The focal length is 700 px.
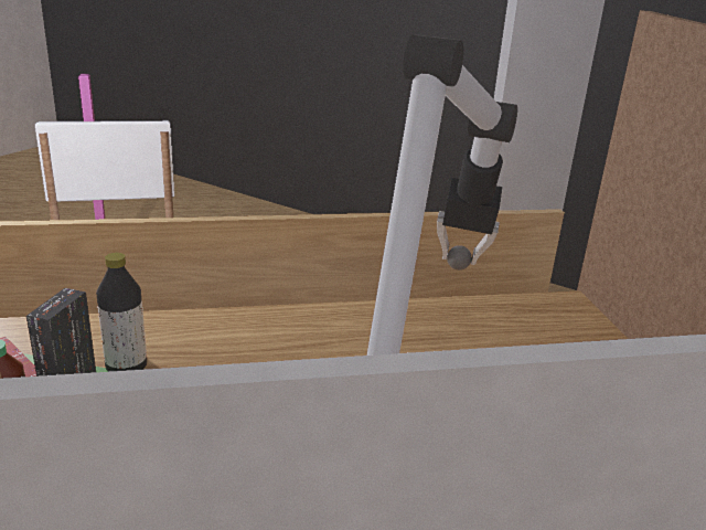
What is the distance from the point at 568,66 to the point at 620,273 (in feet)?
3.620

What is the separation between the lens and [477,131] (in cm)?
96.4

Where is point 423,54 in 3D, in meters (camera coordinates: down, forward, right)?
(-0.236, 0.786, 0.079)

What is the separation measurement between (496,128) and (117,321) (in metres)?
0.651

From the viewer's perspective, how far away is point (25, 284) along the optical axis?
1447mm

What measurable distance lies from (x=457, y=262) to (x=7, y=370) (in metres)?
0.710

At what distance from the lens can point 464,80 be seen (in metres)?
0.838

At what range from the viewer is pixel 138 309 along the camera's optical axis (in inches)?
44.32

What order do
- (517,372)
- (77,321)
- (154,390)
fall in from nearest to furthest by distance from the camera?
1. (154,390)
2. (517,372)
3. (77,321)

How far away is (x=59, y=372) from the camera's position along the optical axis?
1026 millimetres

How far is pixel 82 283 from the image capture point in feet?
4.823

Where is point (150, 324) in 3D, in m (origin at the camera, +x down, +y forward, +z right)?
(0.110, 1.304, -0.377)

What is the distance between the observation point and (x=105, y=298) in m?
1.094

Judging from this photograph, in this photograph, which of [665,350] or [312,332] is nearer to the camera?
[665,350]

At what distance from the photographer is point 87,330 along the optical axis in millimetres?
1081

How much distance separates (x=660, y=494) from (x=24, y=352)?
104.1 centimetres

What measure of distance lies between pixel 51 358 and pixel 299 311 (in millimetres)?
492

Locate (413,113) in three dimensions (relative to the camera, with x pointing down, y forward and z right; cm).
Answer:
(-17.5, 80.9, 6.9)

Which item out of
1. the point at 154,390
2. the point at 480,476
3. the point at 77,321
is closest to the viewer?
the point at 154,390

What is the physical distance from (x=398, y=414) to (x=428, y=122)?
0.450 meters

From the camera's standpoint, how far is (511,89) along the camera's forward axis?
7.356 feet

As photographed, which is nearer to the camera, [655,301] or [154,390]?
[154,390]

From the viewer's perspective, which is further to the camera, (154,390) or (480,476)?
(480,476)
